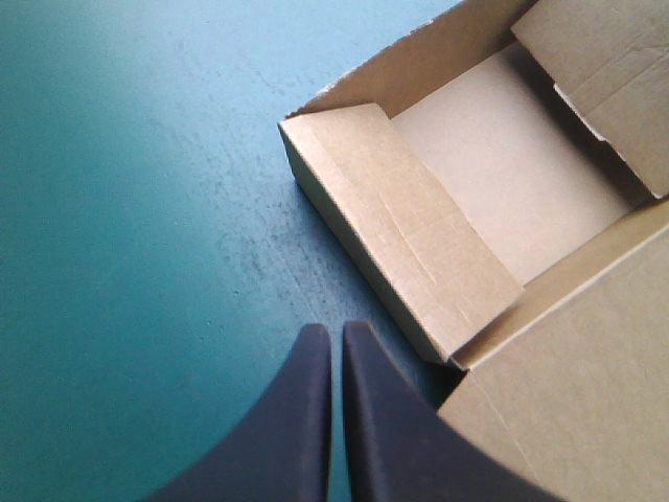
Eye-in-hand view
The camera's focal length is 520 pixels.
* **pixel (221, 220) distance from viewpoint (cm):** 41
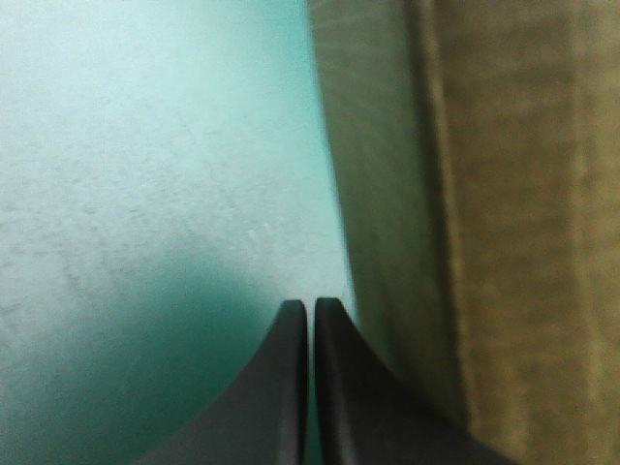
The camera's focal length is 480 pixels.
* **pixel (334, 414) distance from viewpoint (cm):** 7
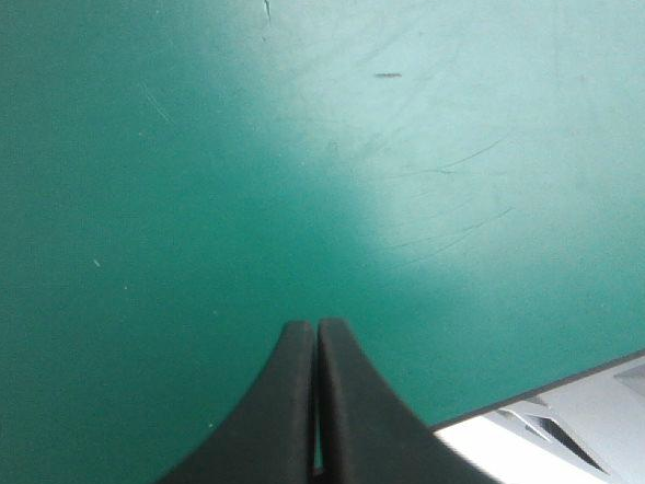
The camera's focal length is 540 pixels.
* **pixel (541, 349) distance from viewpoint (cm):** 20
